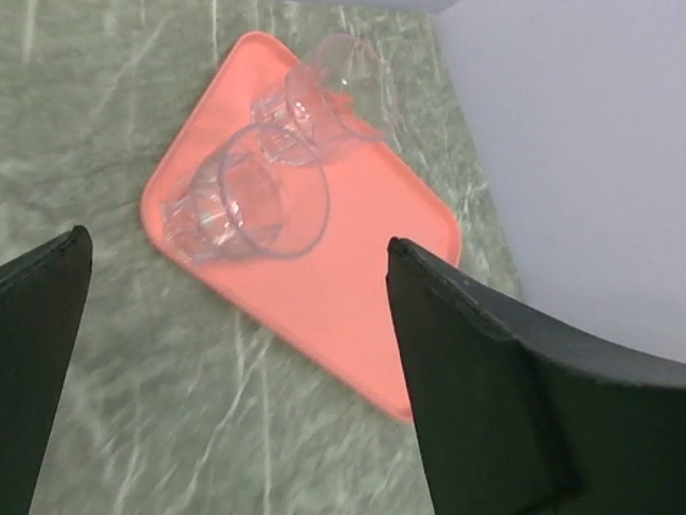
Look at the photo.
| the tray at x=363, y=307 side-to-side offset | right: 9 centimetres |
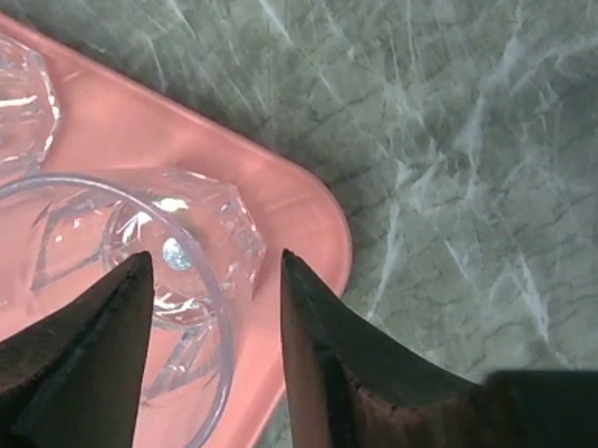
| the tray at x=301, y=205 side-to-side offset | right: 3 centimetres |
